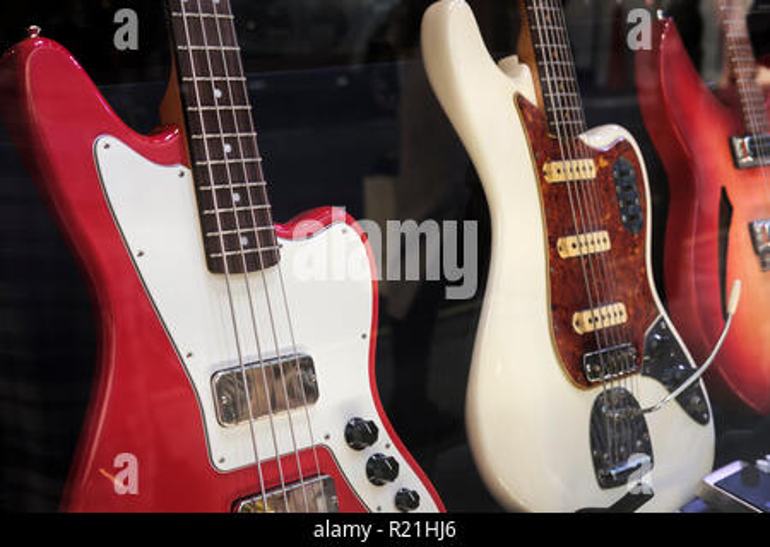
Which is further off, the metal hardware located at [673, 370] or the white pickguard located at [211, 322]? The metal hardware.
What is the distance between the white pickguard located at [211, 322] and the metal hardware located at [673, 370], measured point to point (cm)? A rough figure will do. 49 centimetres.
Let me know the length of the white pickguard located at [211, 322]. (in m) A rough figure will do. 0.40 metres.
